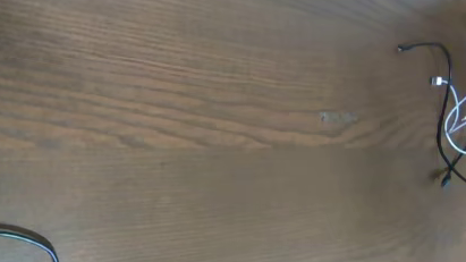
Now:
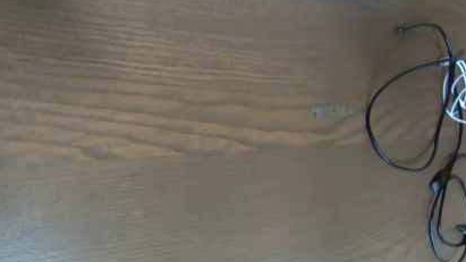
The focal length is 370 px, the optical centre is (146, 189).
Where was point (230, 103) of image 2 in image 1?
[248, 104]
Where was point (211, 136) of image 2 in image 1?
[231, 133]
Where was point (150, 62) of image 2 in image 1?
[177, 64]
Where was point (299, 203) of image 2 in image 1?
[311, 199]
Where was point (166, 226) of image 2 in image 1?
[191, 212]
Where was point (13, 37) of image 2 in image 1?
[61, 36]
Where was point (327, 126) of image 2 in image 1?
[334, 130]
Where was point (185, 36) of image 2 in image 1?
[208, 43]
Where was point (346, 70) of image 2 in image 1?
[349, 81]
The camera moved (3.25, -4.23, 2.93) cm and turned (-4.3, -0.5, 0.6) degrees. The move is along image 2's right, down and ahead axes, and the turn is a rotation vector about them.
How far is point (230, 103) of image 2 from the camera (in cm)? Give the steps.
Match in image 1: (248, 104)
Lens distortion: small
Without the rotation = (248, 104) rotated by (4.3, 0.5, -0.6) degrees = (253, 73)
Disparity in y = 73 - 103 = -30 px
Pixels from centre = 73 - 189 = -116 px
Depth = (focal length * move down - pixels from centre * move ahead) / disparity = (370 * (-4.23) - (-116) * 2.93) / (-30) = (-1565.1 - (-339.88)) / (-30) = -1225.22 / (-30) = 40.8 cm
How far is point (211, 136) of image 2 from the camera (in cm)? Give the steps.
Match in image 1: (231, 133)
Lens distortion: small
Without the rotation = (231, 133) rotated by (4.3, 0.5, -0.6) degrees = (235, 103)
Disparity in y = 103 - 136 = -33 px
Pixels from centre = 103 - 189 = -86 px
Depth = (focal length * move down - pixels from centre * move ahead) / disparity = (370 * (-4.23) - (-86) * 2.93) / (-33) = (-1565.1 - (-251.98)) / (-33) = -1313.12 / (-33) = 39.8 cm
